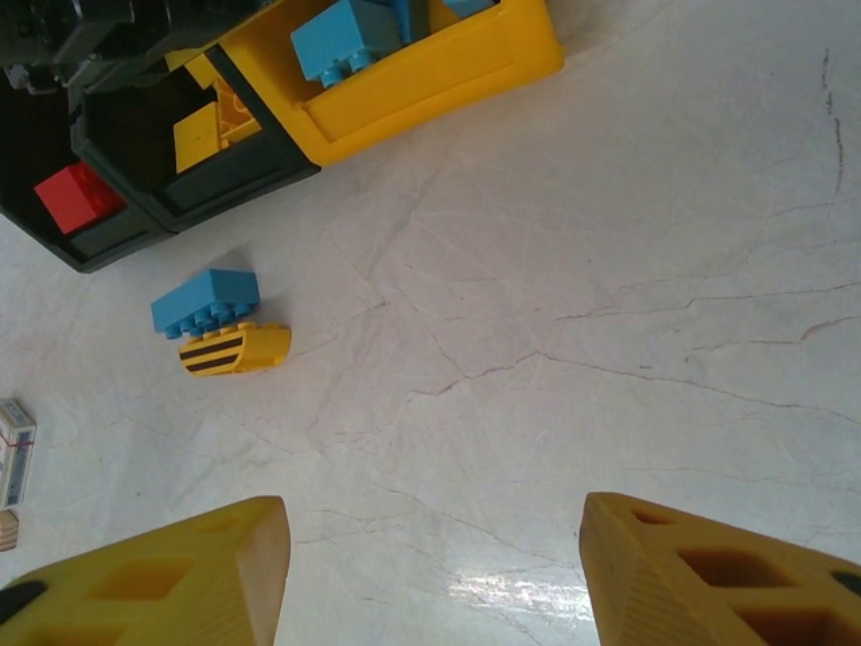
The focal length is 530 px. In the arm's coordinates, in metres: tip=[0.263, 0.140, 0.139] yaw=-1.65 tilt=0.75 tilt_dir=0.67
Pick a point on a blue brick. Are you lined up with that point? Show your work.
Blue brick: pixel (217, 296)
Going straight down, the gripper lands at: (615, 432)
Error right in the image ≈ -0.203 m
Error up in the image ≈ 0.065 m
Image right, in the arm's axes = (cos(yaw), sin(yaw)) = (cos(-1.65), sin(-1.65)) = (-0.079, -0.997)
Image up, in the arm's axes = (-sin(yaw), cos(yaw)) = (0.997, -0.079)
Move = error right × image right + error up × image up = -0.203 × (-0.079, -0.997) + 0.065 × (0.997, -0.079) = (0.081, 0.197) m
New position = tip + move = (0.263, 0.140) + (0.081, 0.197) = (0.344, 0.337) m
Distance to move = √(0.081² + 0.197²) = 0.213 m
Lined up (within 0.02 m)? 0.213 ≥ 0.02, so no
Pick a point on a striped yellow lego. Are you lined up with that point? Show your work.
Striped yellow lego: pixel (237, 349)
Going straight down, the gripper lands at: (615, 432)
Error right in the image ≈ -0.183 m
Error up in the image ≈ 0.036 m
Image right, in the arm's axes = (cos(yaw), sin(yaw)) = (cos(-1.65), sin(-1.65)) = (-0.079, -0.997)
Image up, in the arm's axes = (-sin(yaw), cos(yaw)) = (0.997, -0.079)
Move = error right × image right + error up × image up = -0.183 × (-0.079, -0.997) + 0.036 × (0.997, -0.079) = (0.050, 0.180) m
New position = tip + move = (0.263, 0.140) + (0.050, 0.180) = (0.313, 0.320) m
Distance to move = √(0.050² + 0.180²) = 0.187 m
Lined up (within 0.02 m)? 0.187 ≥ 0.02, so no
